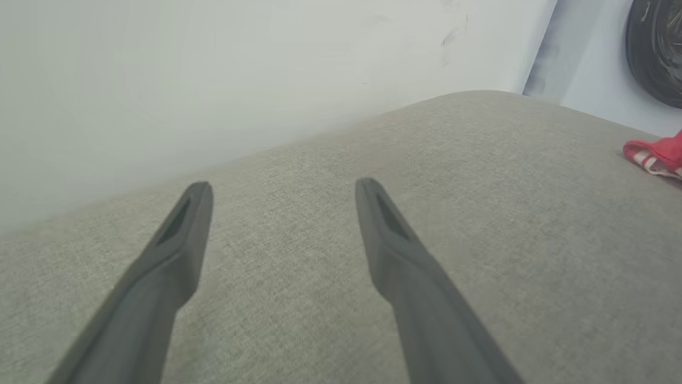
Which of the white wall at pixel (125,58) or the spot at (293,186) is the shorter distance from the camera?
The spot at (293,186), it seems.

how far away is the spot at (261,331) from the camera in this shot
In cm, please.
Depth: 14.9 cm.

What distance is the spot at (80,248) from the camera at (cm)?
Close to 18.0 cm.

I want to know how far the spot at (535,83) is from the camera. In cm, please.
The camera is 99.6 cm from the spot at (535,83).

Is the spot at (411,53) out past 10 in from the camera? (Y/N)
Y

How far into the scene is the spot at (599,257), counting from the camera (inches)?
It's about 8.3 in away.

